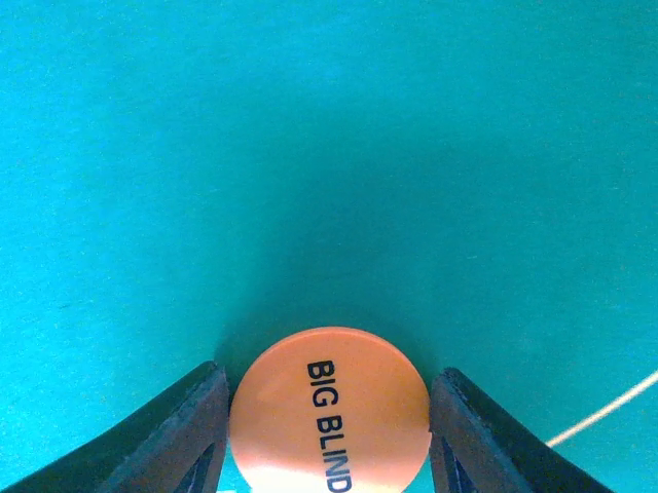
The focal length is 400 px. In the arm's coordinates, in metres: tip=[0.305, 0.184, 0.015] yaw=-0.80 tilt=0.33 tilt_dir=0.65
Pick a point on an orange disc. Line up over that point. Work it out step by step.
Orange disc: pixel (330, 410)
Going straight down, the gripper lands at: (334, 388)
Offset right in the picture ~ -0.001 m
Offset up in the picture ~ -0.003 m
Picture right, in the arm's axes = (cos(yaw), sin(yaw)) = (cos(-0.80), sin(-0.80)) = (0.697, -0.717)
Picture up, in the arm's axes = (-sin(yaw), cos(yaw)) = (0.717, 0.697)
Move = offset right * picture right + offset up * picture up = -0.001 * (0.697, -0.717) + (-0.003) * (0.717, 0.697) = (-0.003, -0.001) m
Goal = tip + move = (0.305, 0.184) + (-0.003, -0.001) = (0.302, 0.183) m
Length of the move = sqrt((-0.003)**2 + (-0.001)**2) = 0.003 m
Lined up before moving (within 0.02 m)? 0.003 < 0.02, so yes
